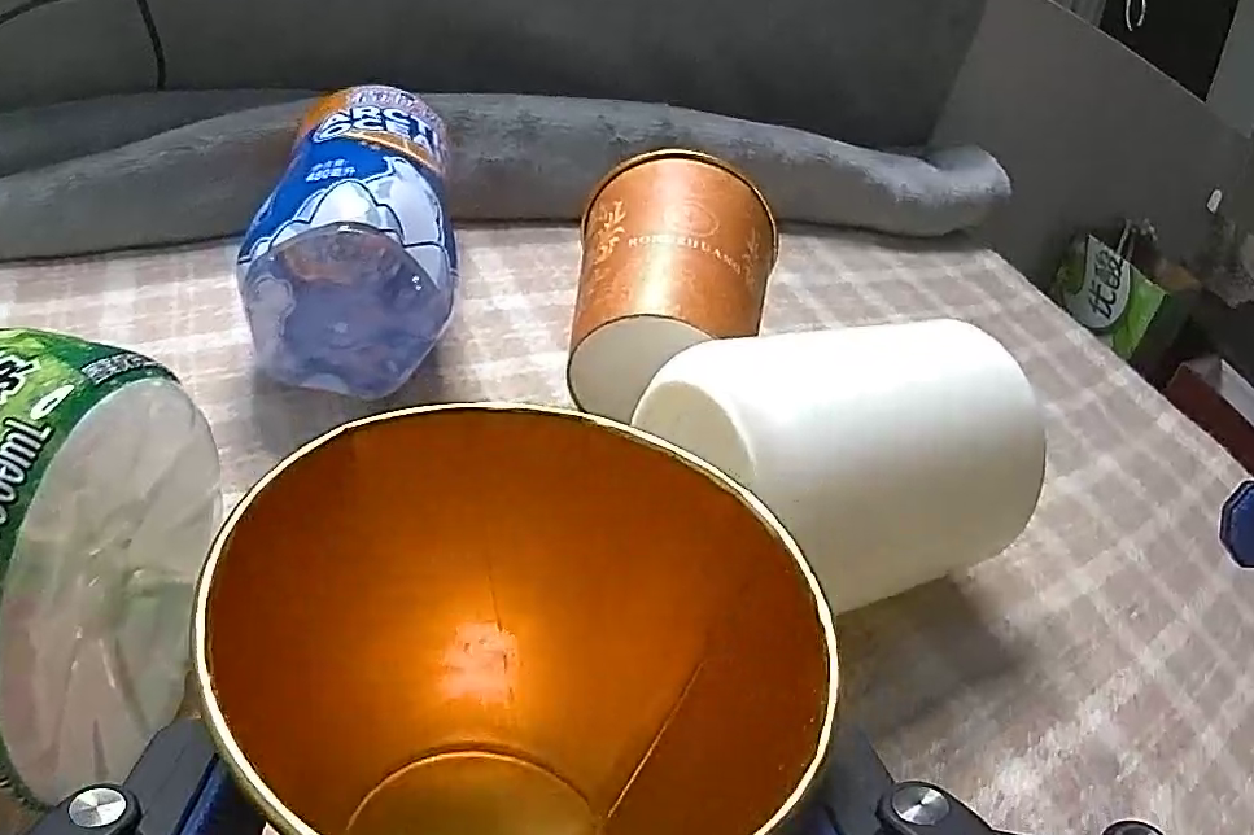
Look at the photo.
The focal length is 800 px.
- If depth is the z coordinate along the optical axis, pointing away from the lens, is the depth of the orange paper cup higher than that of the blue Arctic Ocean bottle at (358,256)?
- no
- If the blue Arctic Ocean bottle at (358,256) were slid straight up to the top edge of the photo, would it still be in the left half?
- yes
